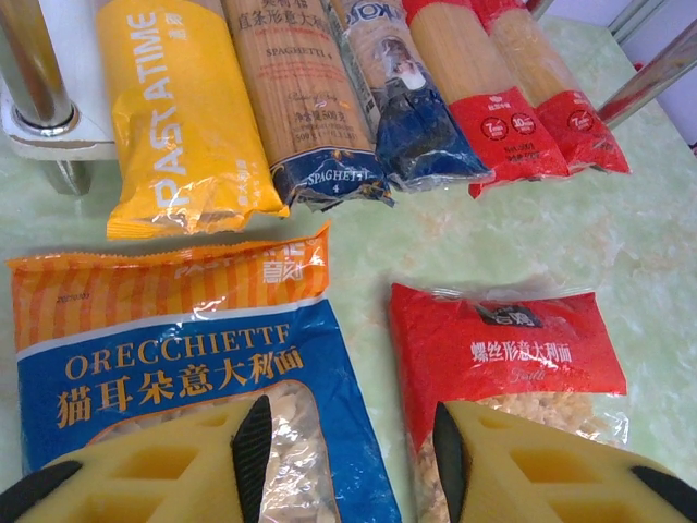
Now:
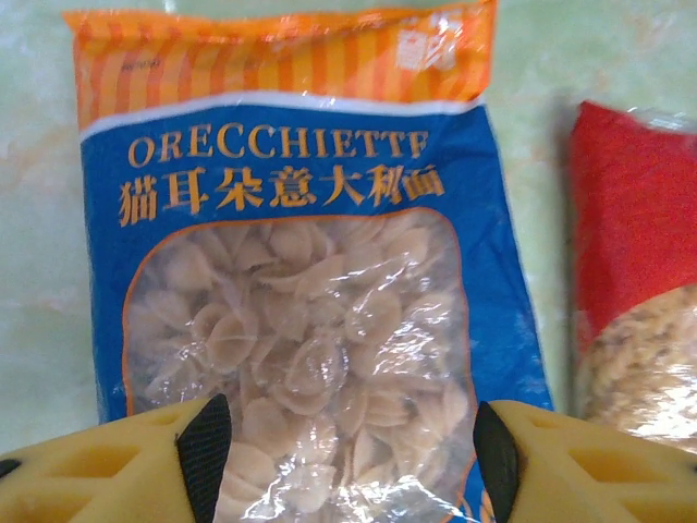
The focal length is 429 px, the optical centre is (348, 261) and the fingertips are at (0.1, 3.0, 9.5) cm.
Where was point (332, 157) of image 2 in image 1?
[222, 352]
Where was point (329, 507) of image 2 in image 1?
out of view
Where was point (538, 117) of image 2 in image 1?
[369, 291]
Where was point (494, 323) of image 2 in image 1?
[348, 455]
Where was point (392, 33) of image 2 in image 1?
[259, 261]
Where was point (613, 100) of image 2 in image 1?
[418, 275]
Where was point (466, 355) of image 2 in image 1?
[330, 484]
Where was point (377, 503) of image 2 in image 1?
out of view
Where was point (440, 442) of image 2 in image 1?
out of view
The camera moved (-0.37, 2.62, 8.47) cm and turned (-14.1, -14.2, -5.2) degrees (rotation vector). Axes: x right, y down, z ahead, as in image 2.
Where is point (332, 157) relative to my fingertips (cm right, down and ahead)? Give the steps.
Same point in image 1: (222, 352)
Lens distortion: small
Corrected for the turn = (222, 352) rotated by (14.1, 14.2, 5.2) degrees = (331, 237)
Parallax in y = 237 - 157 = 80 px
Pixels from centre = 237 - 261 = -24 px
Depth = (focal length * move down - pixels from centre * move ahead) / parallax = (429 * 2.62 - (-24) * 8.47) / 80 = (1123.98 - (-203.28)) / 80 = 1327.26 / 80 = 16.6 cm
Right of the camera = (x - centre x) * depth / focal length = (332 - 348) * 16.6 / 429 = -0.6 cm
Down from the camera = (y - centre y) * depth / focal length = (157 - 261) * 16.6 / 429 = -4.0 cm
From the fingertips = (right, down, depth) - fingertips = (-0.6, -4.0, 16.6) - (0.1, 3.0, 9.5) = (-0.7, -7.0, 7.1) cm
Between the fingers? no
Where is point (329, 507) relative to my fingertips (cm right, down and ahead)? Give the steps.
Same point in image 1: out of view, so can't triangulate
Estimated depth ≈ 14.9 cm
Right of the camera = (x - centre x) * depth / focal length = (329 - 348) * 14.9 / 429 = -0.7 cm
Down from the camera = (y - centre y) * depth / focal length = (507 - 261) * 14.9 / 429 = 8.5 cm
From the fingertips = (right, down, depth) - fingertips = (-0.7, 8.5, 14.9) - (0.1, 3.0, 9.5) = (-0.8, 5.5, 5.4) cm
Between the fingers? no
